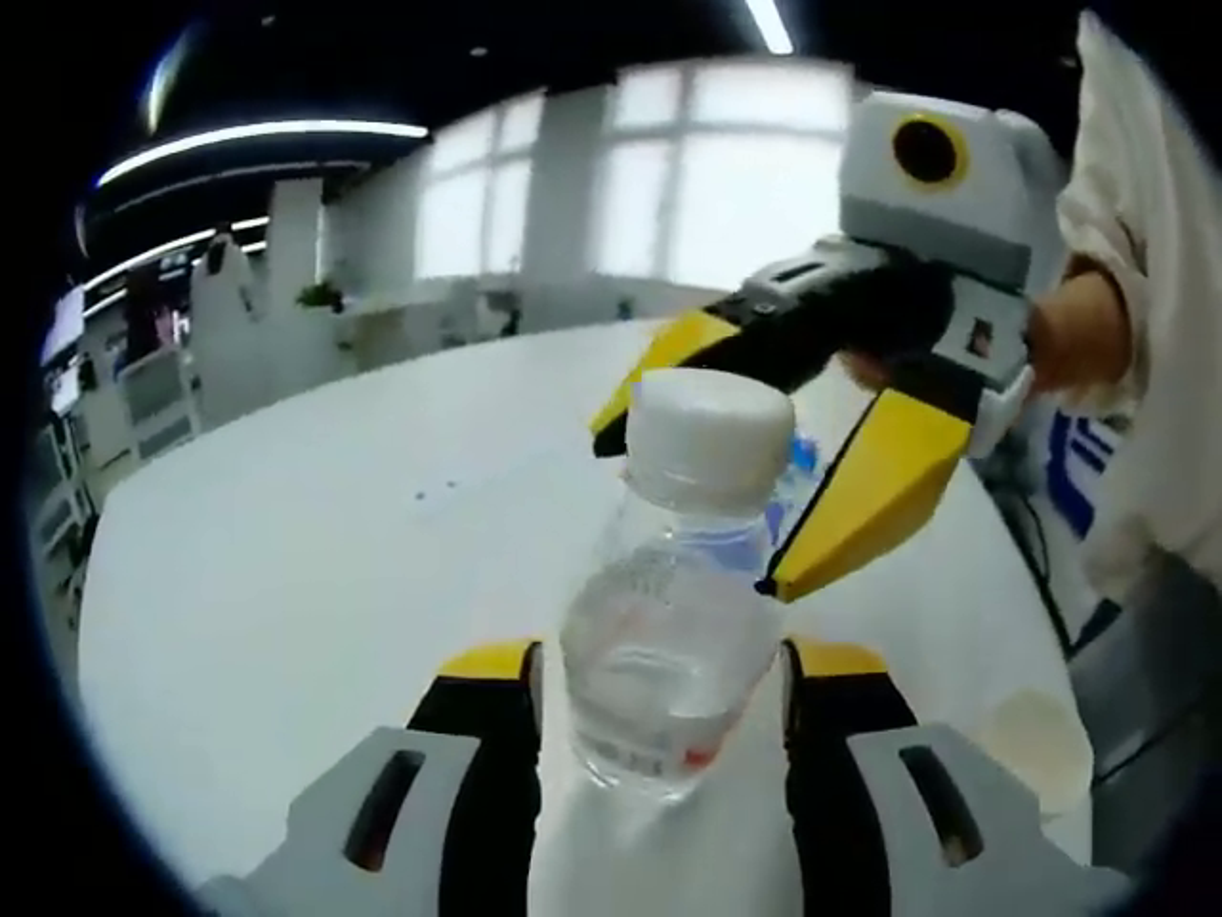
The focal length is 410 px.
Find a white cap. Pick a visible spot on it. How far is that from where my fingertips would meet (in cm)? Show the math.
Where the fingertips would meet: at (644, 628), depth ~ 12.4 cm
White cap: at (711, 425), depth ~ 6.4 cm
Ahead = object depth - fingertip depth = 6.4 - 12.4 = -6.0 cm
Right of the fingertips ~ 1.2 cm
Down from the fingertips ~ -5.8 cm
Straight-line distance = sqrt(ahead**2 + right**2 + down**2) = sqrt((-6.0)**2 + 1.2**2 + (-5.8)**2) = 8.4 cm
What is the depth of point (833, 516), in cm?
7.7
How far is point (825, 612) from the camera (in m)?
0.264
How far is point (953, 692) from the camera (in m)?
0.188
